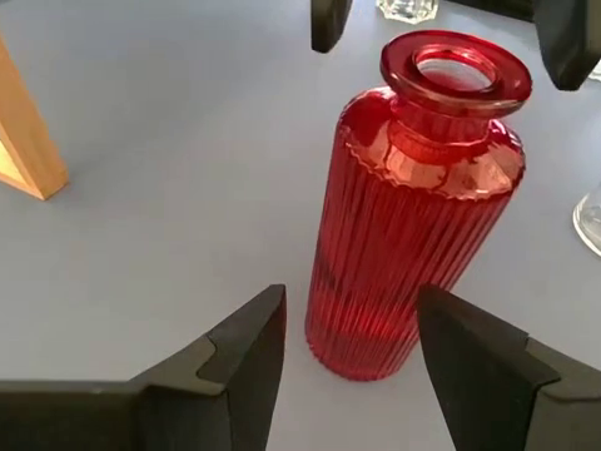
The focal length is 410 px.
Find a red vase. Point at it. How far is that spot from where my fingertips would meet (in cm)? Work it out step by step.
Where the fingertips would meet: at (350, 300), depth ≈ 11.0 cm
Red vase: at (427, 167), depth ≈ 9.8 cm
Forward = object depth - fingertip depth = 9.8 - 11.0 = -1.2 cm
Right of the fingertips ≈ 1.8 cm
Down from the fingertips ≈ -3.4 cm
Total distance = sqrt(forward^2 + right^2 + down^2) = sqrt((-1.2)^2 + 1.8^2 + (-3.4)^2) = 4.0 cm
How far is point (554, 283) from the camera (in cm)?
22.2
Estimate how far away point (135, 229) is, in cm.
21.7
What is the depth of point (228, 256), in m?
0.21
